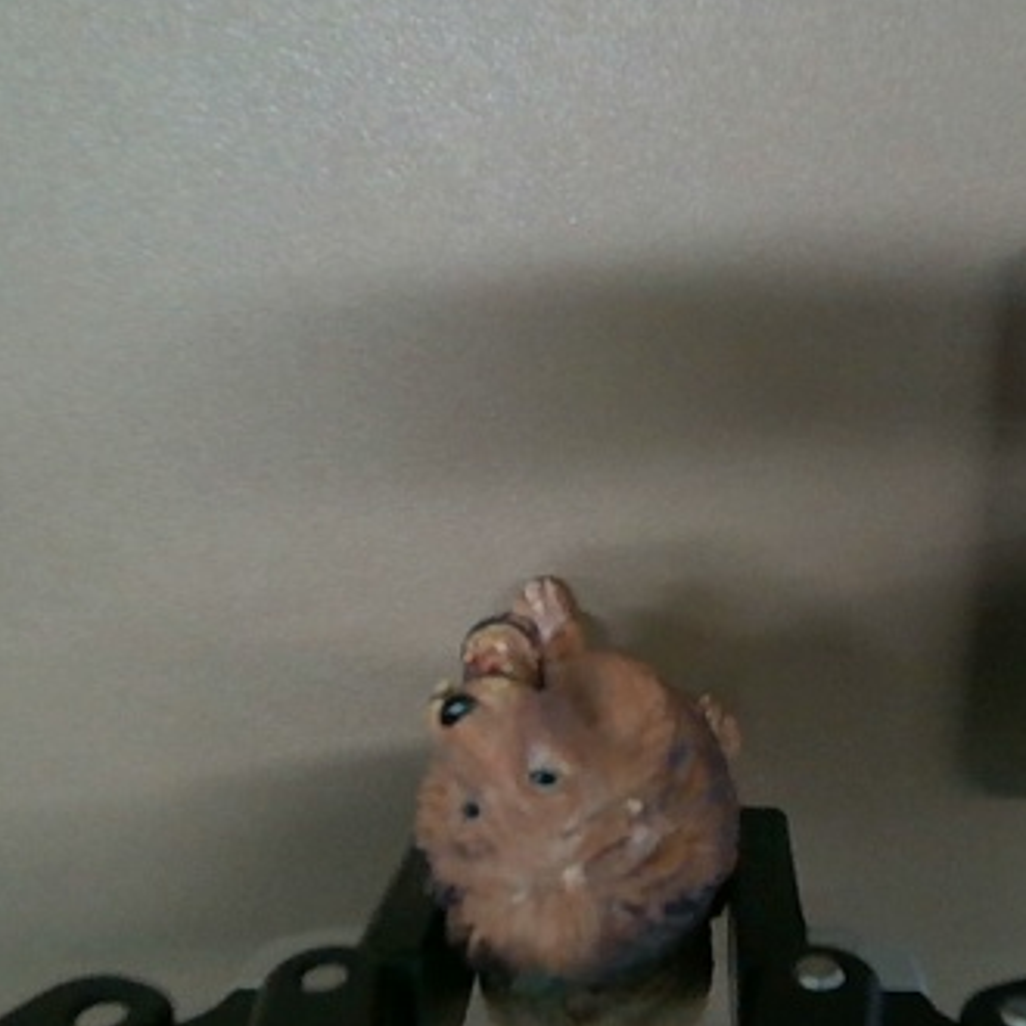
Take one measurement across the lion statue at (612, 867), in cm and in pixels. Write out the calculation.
True span: about 3.3 cm
Edges: (424, 867), (732, 867)
Apparent span = 732 - 424 = 308 px
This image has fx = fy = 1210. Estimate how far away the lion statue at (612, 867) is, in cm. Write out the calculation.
Depth = focal length * true span / apparent span = 1210 * 3.3 / 308 = 13.0 cm
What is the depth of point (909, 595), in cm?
18.4
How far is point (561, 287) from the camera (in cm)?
17.3
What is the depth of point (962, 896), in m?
0.195
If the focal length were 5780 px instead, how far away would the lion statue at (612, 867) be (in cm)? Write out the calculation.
Depth = focal length * true span / apparent span = 5780 * 3.3 / 308 = 61.9 cm
